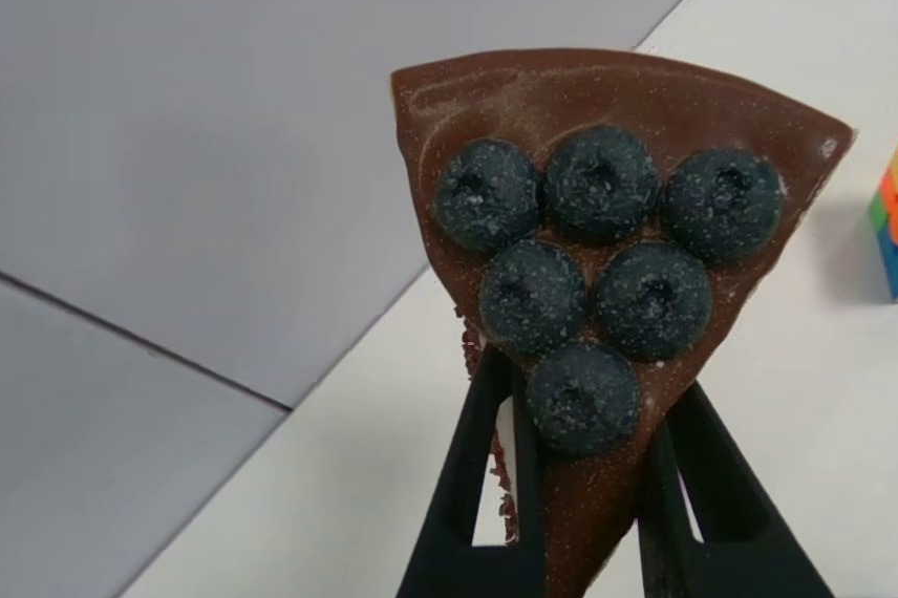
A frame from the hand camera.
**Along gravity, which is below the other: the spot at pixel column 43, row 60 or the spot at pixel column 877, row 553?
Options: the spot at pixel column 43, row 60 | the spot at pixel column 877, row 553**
the spot at pixel column 877, row 553

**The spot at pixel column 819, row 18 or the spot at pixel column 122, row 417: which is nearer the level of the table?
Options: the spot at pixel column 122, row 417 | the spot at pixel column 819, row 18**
the spot at pixel column 819, row 18

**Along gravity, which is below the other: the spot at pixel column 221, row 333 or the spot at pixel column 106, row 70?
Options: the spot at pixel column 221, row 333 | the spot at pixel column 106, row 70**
the spot at pixel column 221, row 333

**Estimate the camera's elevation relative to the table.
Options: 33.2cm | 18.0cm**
33.2cm

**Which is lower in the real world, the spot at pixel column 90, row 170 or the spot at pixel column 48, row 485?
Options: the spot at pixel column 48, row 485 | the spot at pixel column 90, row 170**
the spot at pixel column 48, row 485

